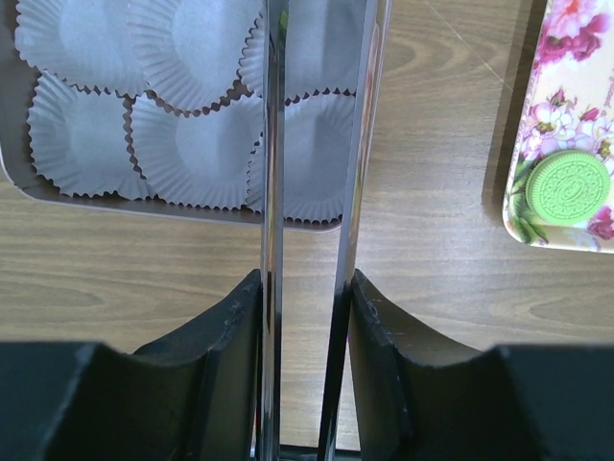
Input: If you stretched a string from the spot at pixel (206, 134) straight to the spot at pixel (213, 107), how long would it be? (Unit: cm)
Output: 2
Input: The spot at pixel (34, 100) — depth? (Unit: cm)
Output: 20
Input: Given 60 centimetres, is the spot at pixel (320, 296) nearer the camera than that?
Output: Yes
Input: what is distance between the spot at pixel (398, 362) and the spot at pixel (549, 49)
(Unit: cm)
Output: 22
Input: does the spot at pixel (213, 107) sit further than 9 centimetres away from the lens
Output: Yes
